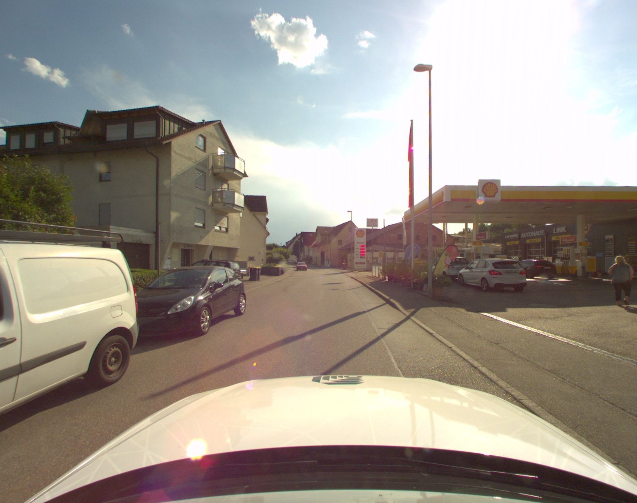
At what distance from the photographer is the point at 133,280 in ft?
15.3

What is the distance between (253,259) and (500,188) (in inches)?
1160

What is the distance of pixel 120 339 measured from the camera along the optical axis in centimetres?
417

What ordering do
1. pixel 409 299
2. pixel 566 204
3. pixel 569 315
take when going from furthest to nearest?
pixel 566 204
pixel 409 299
pixel 569 315

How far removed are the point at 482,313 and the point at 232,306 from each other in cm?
684

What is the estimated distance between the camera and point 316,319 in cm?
816

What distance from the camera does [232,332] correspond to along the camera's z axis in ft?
22.6

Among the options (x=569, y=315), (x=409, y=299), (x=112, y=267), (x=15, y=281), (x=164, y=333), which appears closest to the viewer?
(x=15, y=281)

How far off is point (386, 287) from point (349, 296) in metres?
3.03

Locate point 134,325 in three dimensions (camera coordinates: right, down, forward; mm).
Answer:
(-2594, 1044, 4460)

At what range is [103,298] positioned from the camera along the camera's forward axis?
3.97 meters

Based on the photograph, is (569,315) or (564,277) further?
(564,277)

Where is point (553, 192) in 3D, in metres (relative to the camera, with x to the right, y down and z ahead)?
(12.91, -3.18, 16.35)

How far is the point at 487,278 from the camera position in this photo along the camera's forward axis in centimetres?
1407

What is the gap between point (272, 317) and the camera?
28.6 ft

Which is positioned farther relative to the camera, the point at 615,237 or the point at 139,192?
the point at 615,237

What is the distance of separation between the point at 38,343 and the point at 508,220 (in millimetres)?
29334

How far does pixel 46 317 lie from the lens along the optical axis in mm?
3197

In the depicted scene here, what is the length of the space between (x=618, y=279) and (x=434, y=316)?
248 inches

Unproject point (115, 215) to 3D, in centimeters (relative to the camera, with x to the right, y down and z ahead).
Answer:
(-1320, -230, 2079)

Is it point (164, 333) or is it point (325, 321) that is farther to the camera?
point (325, 321)

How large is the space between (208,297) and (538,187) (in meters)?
17.9

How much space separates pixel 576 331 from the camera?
5966mm
